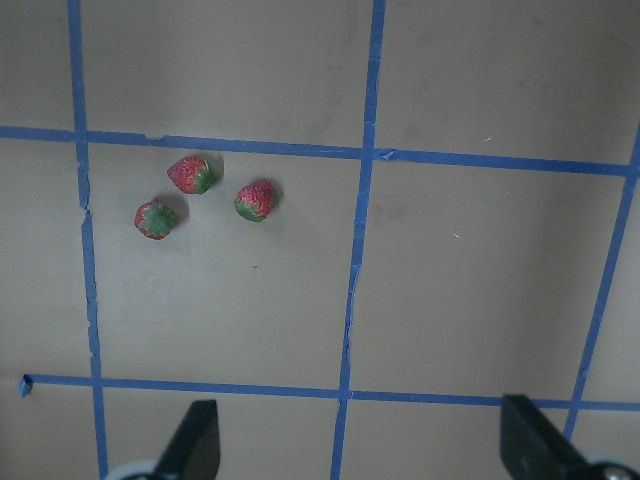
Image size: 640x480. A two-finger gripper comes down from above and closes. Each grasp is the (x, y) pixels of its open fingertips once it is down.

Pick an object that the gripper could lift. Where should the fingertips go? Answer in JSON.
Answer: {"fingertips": [[139, 191], [178, 241]]}

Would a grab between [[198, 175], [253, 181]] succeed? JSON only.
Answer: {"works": false, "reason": "finger_hits_object"}

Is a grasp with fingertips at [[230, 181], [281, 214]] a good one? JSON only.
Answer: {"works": true}

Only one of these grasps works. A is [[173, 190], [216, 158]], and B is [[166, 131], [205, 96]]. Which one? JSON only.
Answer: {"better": "A", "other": "misses"}

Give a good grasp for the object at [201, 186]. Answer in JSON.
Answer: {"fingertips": [[179, 145], [211, 202]]}

